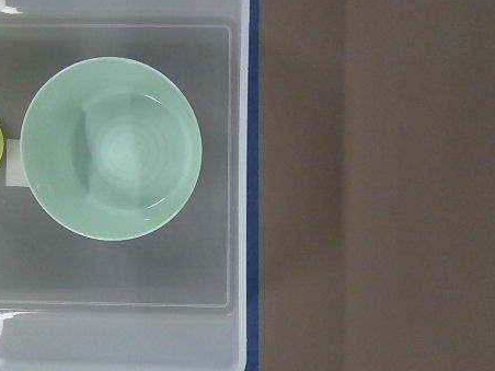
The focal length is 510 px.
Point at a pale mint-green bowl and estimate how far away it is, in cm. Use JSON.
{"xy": [111, 143], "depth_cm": 38.1}
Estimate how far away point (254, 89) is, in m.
0.378
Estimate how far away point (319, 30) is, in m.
0.372
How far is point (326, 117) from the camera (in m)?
0.378
